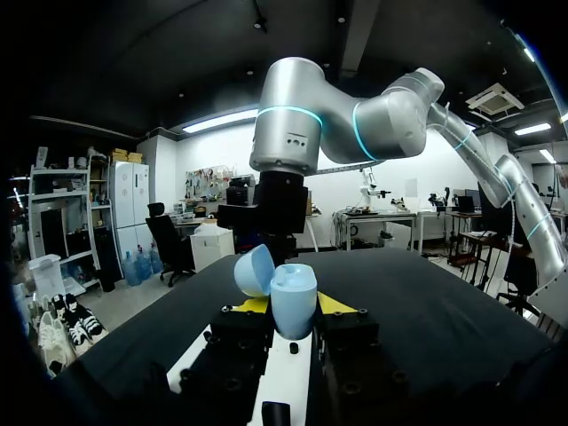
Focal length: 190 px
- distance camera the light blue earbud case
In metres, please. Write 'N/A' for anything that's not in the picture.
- 0.09 meters
